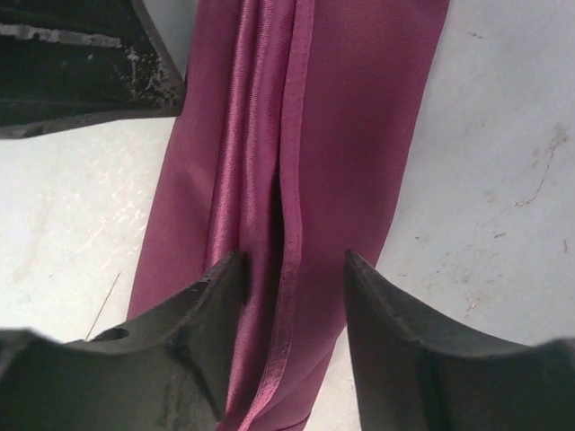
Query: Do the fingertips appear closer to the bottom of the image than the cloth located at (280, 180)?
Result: Yes.
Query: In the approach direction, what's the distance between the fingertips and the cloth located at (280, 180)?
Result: Estimated 24 millimetres.
